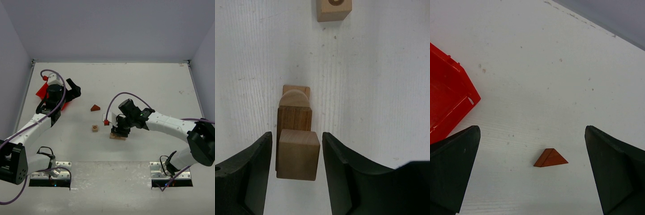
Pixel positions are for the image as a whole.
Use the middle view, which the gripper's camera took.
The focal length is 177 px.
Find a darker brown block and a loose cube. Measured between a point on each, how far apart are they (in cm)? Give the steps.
Darker brown block: at (294, 117), depth ≈ 15.2 cm
Loose cube: at (334, 9), depth ≈ 16.3 cm
Gap in the image plane ≈ 10.7 cm
Depth gap = 16.3 − 15.2 = 1.1 cm
Total distance = √(gap in the image plane² + depth gap²) = √(10.7² + 1.1²) = 10.8 cm
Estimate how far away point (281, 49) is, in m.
0.195
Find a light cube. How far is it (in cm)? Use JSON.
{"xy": [297, 154], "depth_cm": 12.7}
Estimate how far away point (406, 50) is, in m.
0.200
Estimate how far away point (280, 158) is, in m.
0.128
